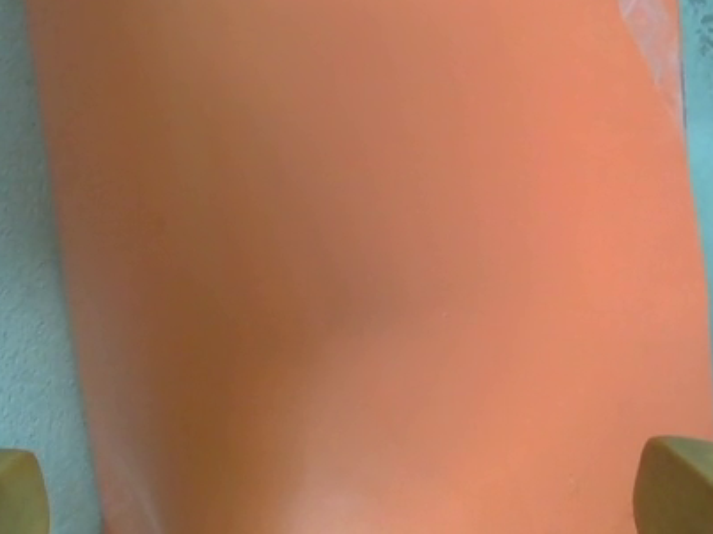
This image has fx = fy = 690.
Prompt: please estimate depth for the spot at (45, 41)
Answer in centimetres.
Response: 13.8 cm.

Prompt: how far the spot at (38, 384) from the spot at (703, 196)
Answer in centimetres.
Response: 32.2 cm.

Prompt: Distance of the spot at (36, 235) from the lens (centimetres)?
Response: 14.8 cm.

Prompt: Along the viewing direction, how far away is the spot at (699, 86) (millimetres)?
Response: 343 mm.

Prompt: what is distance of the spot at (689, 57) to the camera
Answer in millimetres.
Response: 335 mm.

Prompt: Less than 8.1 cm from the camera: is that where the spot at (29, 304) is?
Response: No.

